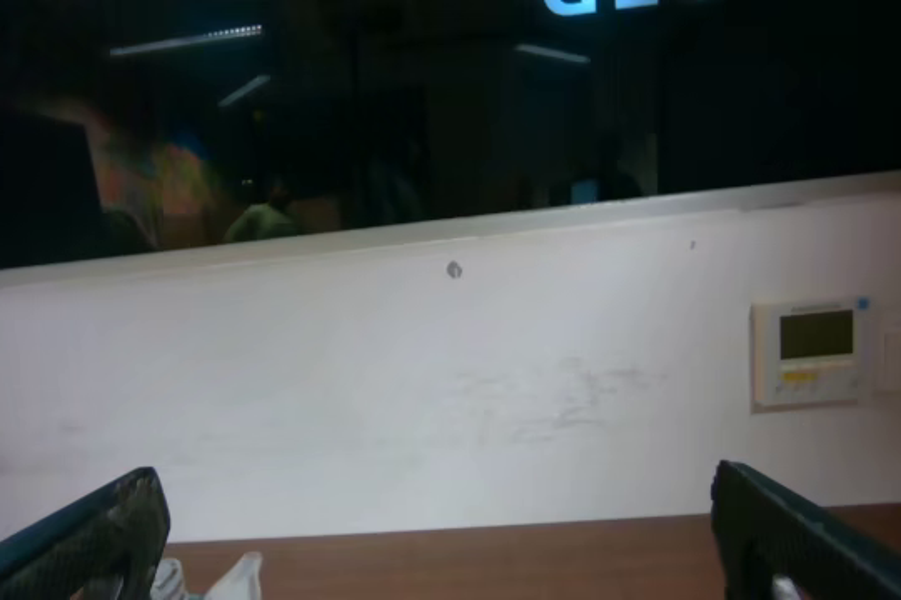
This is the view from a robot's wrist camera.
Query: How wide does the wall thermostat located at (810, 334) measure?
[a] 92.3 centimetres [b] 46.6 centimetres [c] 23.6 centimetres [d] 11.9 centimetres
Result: [d]
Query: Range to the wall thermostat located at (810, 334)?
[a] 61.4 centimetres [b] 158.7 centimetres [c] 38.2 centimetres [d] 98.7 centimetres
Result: [a]
